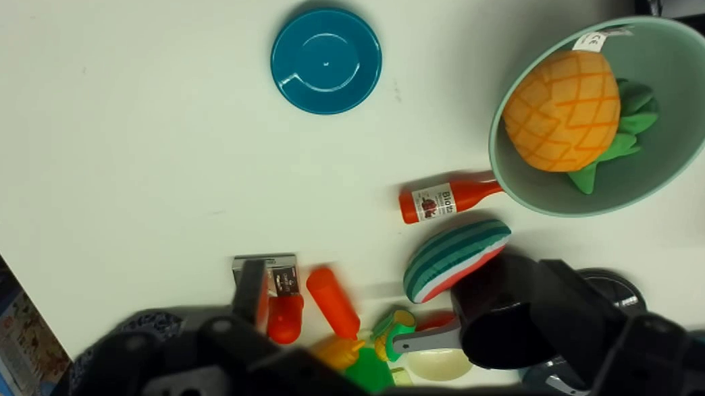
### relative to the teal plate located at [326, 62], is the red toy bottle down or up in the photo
Down.

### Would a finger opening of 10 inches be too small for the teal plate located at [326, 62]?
No.

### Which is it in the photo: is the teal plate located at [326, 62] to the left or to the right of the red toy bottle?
Left.

